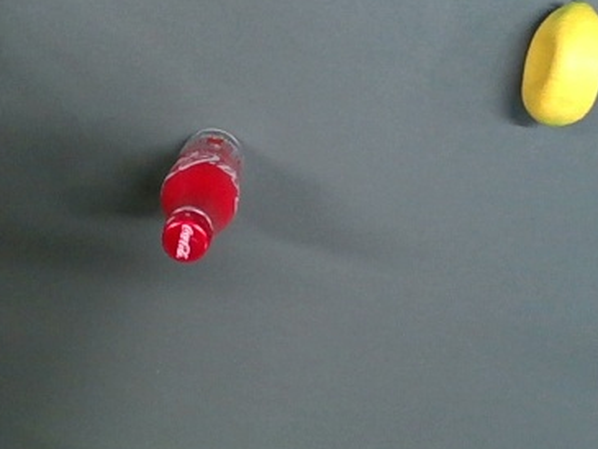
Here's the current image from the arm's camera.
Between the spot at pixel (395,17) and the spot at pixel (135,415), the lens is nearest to the spot at pixel (395,17).
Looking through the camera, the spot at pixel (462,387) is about 617 millimeters away.
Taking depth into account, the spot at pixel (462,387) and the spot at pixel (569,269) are 145 millimeters apart.
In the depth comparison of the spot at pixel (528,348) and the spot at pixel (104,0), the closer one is the spot at pixel (104,0).
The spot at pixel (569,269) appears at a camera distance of 580 millimeters.
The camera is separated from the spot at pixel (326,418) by 624 millimeters.
